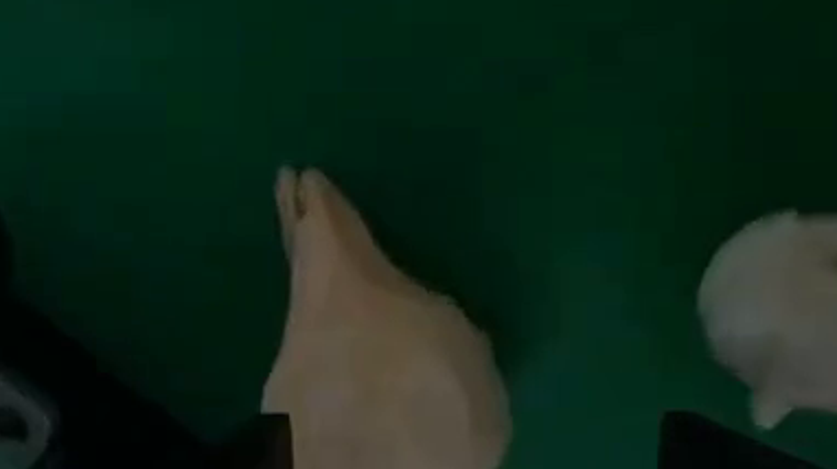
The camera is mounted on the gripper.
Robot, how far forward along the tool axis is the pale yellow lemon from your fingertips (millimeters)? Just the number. 9
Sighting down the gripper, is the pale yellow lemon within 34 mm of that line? No.
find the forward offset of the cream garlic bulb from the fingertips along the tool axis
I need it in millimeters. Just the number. 30
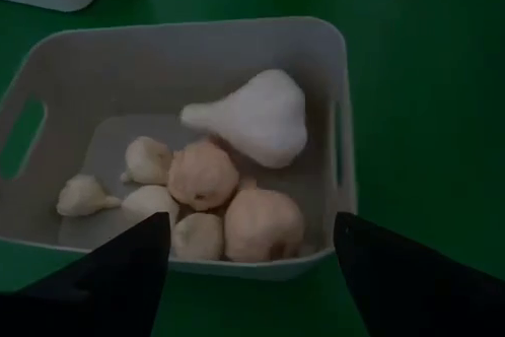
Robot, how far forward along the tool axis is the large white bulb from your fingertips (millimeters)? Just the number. 108
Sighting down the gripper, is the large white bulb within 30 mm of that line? Yes.
